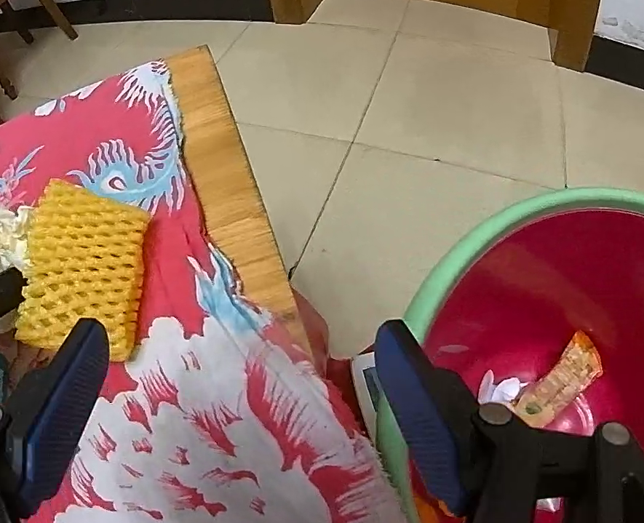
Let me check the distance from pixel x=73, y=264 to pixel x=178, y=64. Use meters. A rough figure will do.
~0.20 meters.

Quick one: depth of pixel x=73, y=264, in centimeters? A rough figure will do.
~18 centimeters.

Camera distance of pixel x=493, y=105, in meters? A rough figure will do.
~1.01 meters.

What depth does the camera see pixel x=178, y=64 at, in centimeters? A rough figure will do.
~31 centimeters.

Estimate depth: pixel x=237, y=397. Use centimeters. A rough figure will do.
~18 centimeters.

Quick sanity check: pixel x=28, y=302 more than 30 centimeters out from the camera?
No.

